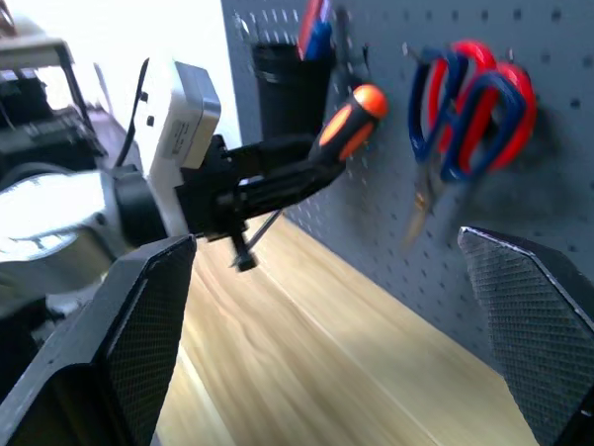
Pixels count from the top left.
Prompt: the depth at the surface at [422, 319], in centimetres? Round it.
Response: 44

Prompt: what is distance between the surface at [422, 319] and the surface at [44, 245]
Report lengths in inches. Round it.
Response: 15

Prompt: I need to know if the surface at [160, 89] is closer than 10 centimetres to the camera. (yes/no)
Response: No

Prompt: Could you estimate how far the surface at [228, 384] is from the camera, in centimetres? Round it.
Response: 40

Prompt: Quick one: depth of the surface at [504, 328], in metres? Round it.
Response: 0.09

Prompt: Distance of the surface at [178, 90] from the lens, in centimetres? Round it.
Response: 18

